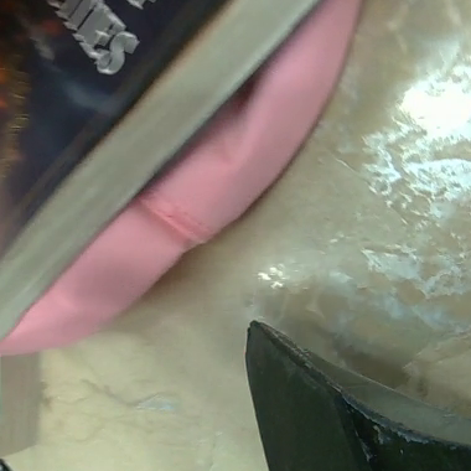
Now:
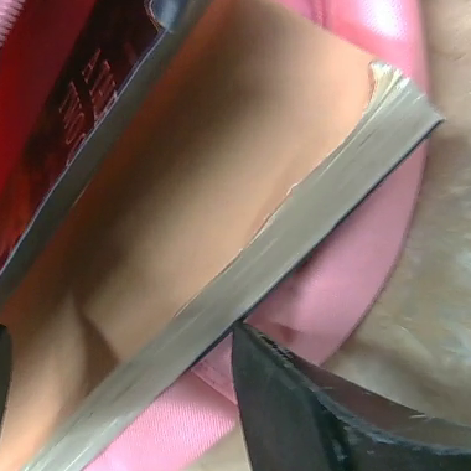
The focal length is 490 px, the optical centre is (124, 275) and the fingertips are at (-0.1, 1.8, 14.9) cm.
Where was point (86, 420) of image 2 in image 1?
[36, 240]
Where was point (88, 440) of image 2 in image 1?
[38, 267]
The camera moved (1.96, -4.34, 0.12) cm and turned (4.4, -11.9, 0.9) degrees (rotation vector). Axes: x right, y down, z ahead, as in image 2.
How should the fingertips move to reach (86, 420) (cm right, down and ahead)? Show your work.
In image 1: (36, 240)
Lens distortion: small
Without the rotation = (36, 240) rotated by (-4.4, 11.9, -0.9) degrees = (139, 279)
Shift in y = 279 - 420 = -141 px
Pixels from centre = 279 - 275 = 4 px
Depth = (focal length * move down - pixels from centre * move ahead) / shift = (490 * (-4.34) - 4 * 0.12) / (-141) = (-2126.6 - 0.48) / (-141) = -2127.08 / (-141) = 15.1 cm
Right of the camera = (x - centre x) * depth / focal length = (86 - 124) * 15.1 / 490 = -1.2 cm
Down from the camera = (y - centre y) * depth / focal length = (420 - 275) * 15.1 / 490 = 4.5 cm
From the fingertips = (right, down, depth) - fingertips = (-1.2, 4.5, 15.1) - (-0.1, 1.8, 14.9) = (-1.1, 2.7, 0.2) cm
Is that point where the fingertips would close? no
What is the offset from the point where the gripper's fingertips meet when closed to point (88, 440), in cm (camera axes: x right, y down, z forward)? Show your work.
In image 1: (38, 267)
Lens distortion: small
Without the rotation = (38, 267) rotated by (-4.4, 11.9, -0.9) degrees = (141, 305)
Shift in y = 305 - 440 = -135 px
Pixels from centre = 305 - 275 = 30 px
Depth = (focal length * move down - pixels from centre * move ahead) / shift = (490 * (-4.34) - 30 * 0.12) / (-135) = (-2126.6 - 3.6) / (-135) = -2130.2 / (-135) = 15.8 cm
Right of the camera = (x - centre x) * depth / focal length = (88 - 124) * 15.8 / 490 = -1.2 cm
Down from the camera = (y - centre y) * depth / focal length = (440 - 275) * 15.8 / 490 = 5.3 cm
From the fingertips = (right, down, depth) - fingertips = (-1.2, 5.3, 15.8) - (-0.1, 1.8, 14.9) = (-1.1, 3.5, 0.9) cm
Is that point where the fingertips would close? no
